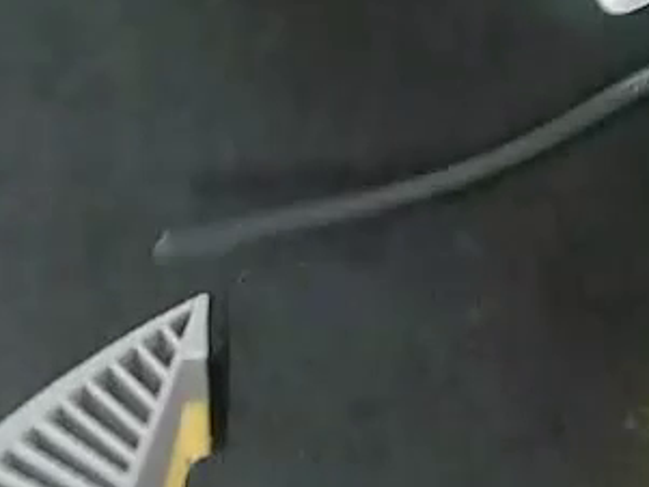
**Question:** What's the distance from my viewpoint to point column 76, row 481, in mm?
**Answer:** 96

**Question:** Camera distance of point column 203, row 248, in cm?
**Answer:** 19.3

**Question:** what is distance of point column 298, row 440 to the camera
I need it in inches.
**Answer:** 7.6

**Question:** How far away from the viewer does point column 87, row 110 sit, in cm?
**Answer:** 19.4

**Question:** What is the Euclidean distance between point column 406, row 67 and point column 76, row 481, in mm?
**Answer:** 114

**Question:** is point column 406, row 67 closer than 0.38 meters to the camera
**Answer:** Yep

